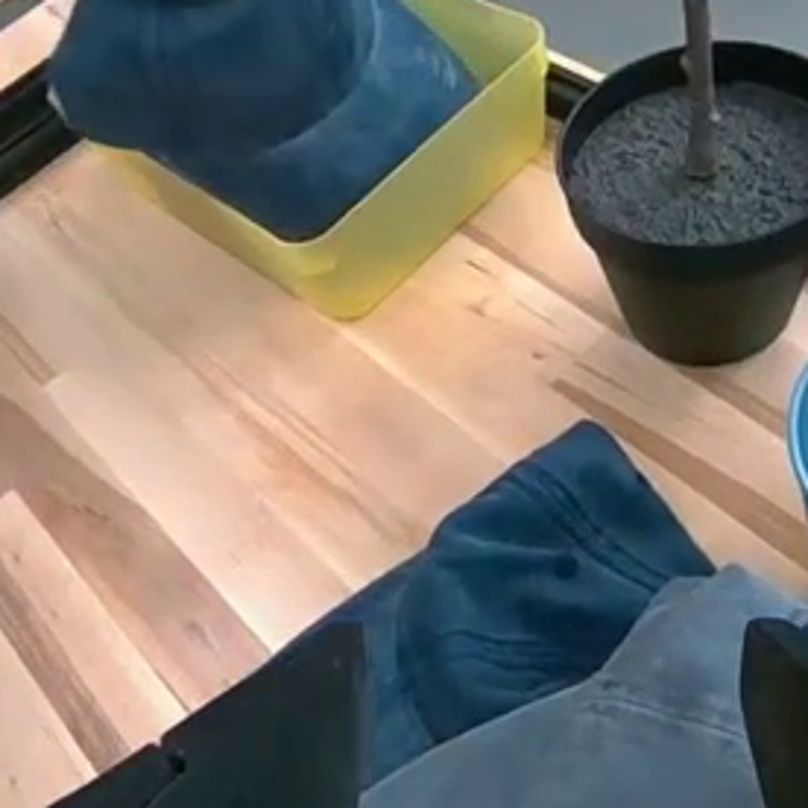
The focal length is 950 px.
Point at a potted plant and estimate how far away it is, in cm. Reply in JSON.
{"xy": [712, 136], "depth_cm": 37.5}
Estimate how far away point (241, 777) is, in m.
0.068
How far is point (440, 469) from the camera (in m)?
0.446
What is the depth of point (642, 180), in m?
0.397
